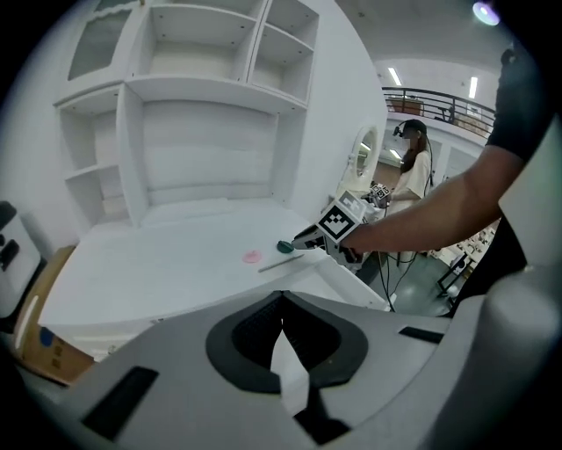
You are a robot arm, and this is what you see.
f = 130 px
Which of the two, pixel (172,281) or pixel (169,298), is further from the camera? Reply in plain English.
Of pixel (172,281) and pixel (169,298), the one with the larger depth is pixel (172,281).
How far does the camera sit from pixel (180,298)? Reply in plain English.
From the viewpoint of this photo, pixel (180,298) is 214 mm away.
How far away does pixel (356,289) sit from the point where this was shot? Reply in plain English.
From the look of it, pixel (356,289) is 405 mm from the camera.
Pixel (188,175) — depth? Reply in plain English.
The camera sees pixel (188,175) at a depth of 568 mm.
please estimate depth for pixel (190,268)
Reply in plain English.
From the look of it, pixel (190,268) is 286 mm from the camera.
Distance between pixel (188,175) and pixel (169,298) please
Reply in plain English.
The segment joining pixel (188,175) and pixel (169,298) has a length of 591 mm.
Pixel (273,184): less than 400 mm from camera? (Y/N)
N
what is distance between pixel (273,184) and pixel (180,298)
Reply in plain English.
The distance of pixel (273,184) from pixel (180,298) is about 750 mm.
